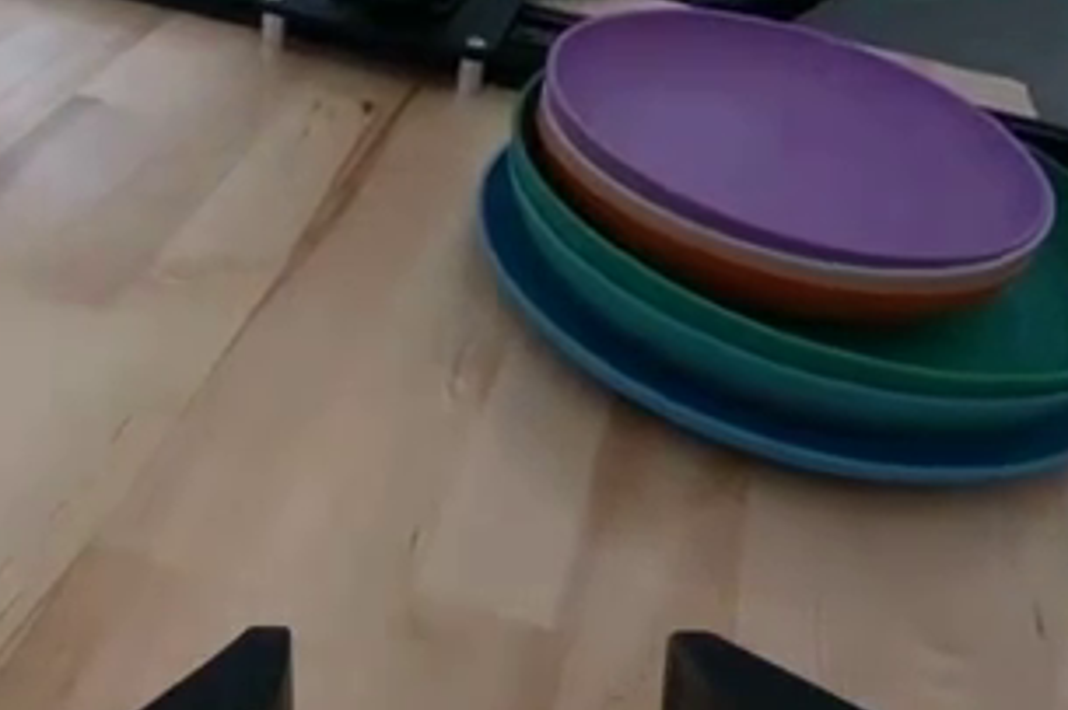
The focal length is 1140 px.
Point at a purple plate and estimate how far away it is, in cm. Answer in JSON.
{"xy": [761, 124], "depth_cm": 43.7}
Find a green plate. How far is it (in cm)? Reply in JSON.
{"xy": [1052, 341], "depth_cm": 41.1}
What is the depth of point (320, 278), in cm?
44.4
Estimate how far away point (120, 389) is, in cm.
38.0
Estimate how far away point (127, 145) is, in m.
0.50
